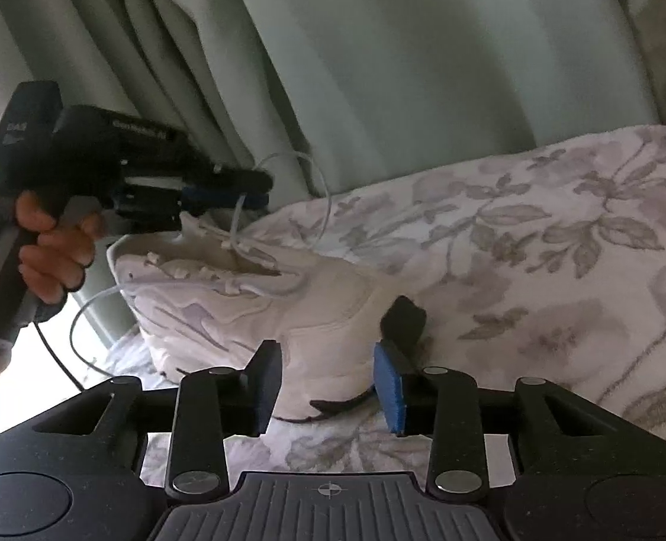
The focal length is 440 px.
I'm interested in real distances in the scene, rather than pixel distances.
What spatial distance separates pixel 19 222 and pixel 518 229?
320mm

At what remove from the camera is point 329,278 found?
216mm

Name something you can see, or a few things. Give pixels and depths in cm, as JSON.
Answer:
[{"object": "bedspread", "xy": [630, 319], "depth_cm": 16.4}, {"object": "cream-white chunky sneaker", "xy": [275, 302], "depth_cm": 21.8}]

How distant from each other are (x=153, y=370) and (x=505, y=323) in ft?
0.965

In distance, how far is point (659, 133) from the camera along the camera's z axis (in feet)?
0.861

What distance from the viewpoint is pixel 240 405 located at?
0.288ft

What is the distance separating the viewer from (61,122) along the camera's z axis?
8.63 inches

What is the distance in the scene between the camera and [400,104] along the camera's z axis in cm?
40.1

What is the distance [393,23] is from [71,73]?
381 millimetres

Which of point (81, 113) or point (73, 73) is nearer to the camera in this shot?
point (81, 113)

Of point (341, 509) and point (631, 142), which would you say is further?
point (631, 142)

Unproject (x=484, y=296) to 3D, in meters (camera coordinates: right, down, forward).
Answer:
(0.084, 0.015, 0.237)

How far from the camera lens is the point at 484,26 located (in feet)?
1.047

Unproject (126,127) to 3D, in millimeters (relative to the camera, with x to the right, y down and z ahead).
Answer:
(-125, -85, 237)

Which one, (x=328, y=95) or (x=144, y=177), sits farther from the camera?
(x=328, y=95)

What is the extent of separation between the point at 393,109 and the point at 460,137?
2.76 inches

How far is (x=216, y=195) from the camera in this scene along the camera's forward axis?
0.296 m

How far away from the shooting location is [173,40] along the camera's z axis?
1.722 feet
